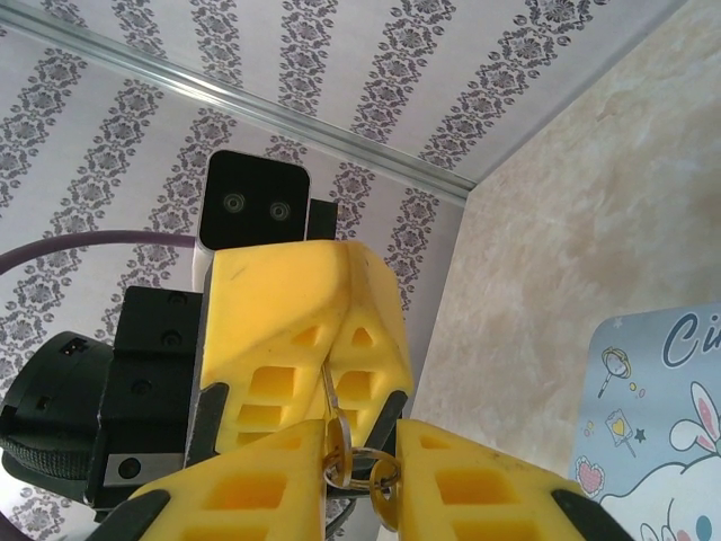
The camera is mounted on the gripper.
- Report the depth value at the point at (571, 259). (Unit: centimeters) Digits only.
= 41.4
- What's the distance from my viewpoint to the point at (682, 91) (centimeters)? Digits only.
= 34.5
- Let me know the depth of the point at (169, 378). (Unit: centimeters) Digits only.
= 14.4
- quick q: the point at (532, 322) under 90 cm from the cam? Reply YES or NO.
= YES
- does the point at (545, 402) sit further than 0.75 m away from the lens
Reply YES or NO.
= NO
